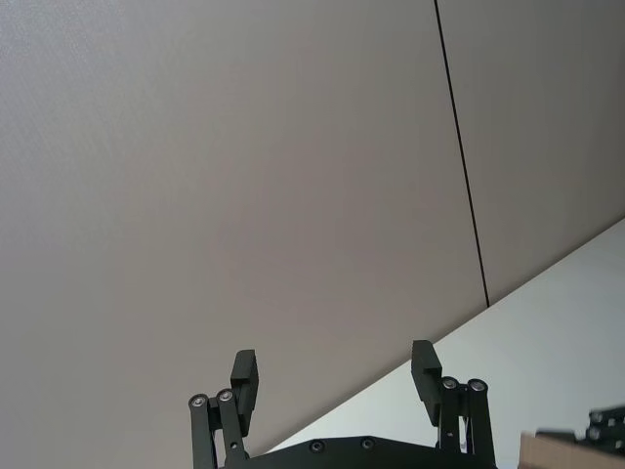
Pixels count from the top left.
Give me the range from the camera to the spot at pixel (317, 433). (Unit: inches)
16.8
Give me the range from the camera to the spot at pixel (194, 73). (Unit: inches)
13.5
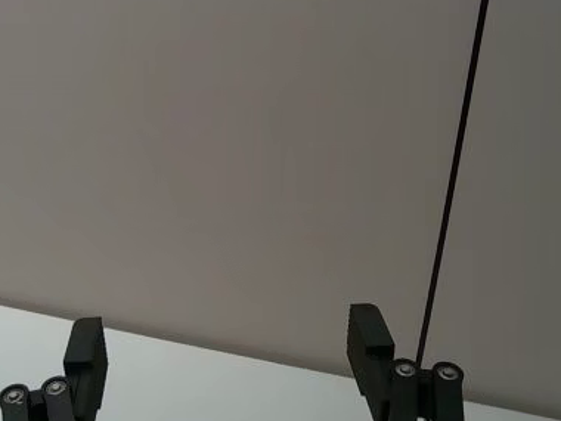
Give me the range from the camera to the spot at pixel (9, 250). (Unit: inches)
20.7
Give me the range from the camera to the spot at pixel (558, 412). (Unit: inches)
18.6
